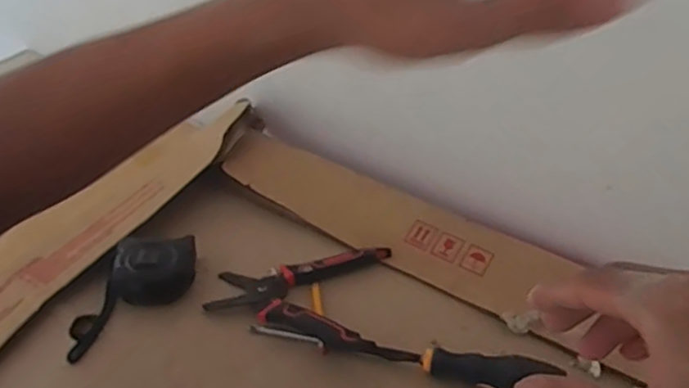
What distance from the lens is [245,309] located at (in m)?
0.549

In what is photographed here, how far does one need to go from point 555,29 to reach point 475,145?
41.3cm

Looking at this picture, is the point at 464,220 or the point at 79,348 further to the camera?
the point at 464,220

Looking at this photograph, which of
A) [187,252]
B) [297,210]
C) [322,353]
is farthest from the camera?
[297,210]

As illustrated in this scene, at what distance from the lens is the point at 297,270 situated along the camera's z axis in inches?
22.84

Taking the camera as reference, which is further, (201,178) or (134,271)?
(201,178)

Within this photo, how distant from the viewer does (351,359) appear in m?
0.502

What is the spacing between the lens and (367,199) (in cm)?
64.8

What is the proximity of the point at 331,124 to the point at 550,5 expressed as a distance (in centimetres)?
50.9

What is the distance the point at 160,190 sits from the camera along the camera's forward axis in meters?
0.629

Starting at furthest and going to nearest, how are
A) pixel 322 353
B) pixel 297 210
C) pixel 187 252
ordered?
pixel 297 210
pixel 187 252
pixel 322 353

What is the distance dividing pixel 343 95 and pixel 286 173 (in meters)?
0.111

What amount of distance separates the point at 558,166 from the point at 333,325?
258 millimetres

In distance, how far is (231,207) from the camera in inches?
25.31

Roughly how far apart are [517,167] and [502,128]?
0.041 meters

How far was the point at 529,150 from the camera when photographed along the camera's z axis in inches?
23.44

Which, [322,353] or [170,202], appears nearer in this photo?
[322,353]

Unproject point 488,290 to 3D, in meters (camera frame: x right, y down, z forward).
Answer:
(0.129, 0.086, 0.559)

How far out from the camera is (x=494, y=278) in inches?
22.18

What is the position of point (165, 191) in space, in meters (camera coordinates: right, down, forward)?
(-0.179, -0.002, 0.628)

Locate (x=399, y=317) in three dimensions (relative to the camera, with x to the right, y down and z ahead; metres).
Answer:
(0.049, 0.110, 0.561)

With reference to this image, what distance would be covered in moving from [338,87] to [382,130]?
7.3 centimetres

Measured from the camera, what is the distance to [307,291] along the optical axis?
571 millimetres
